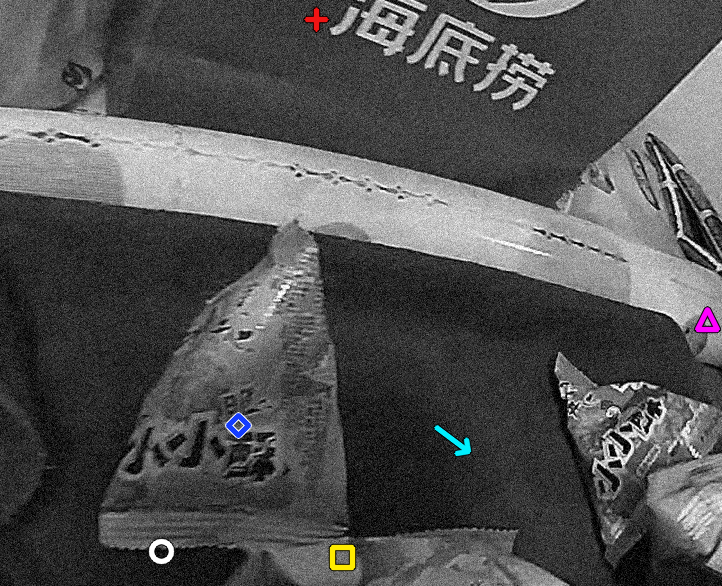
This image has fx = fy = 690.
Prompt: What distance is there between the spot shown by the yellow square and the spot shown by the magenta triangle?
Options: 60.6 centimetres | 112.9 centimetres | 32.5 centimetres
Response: 32.5 centimetres

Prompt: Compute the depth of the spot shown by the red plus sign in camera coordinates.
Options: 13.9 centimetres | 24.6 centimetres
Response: 24.6 centimetres

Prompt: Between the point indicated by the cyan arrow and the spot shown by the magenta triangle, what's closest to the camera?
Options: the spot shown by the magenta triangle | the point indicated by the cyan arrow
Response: the point indicated by the cyan arrow

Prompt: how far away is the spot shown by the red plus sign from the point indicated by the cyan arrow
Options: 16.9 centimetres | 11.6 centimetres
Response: 16.9 centimetres

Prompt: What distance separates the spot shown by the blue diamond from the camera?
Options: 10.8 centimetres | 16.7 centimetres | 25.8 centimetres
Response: 16.7 centimetres

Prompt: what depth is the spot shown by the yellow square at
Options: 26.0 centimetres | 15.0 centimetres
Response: 15.0 centimetres

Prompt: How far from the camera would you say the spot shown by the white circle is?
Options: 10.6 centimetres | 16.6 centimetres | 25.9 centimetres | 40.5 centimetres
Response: 16.6 centimetres

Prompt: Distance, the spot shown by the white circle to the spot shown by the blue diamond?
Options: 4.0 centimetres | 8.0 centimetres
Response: 4.0 centimetres

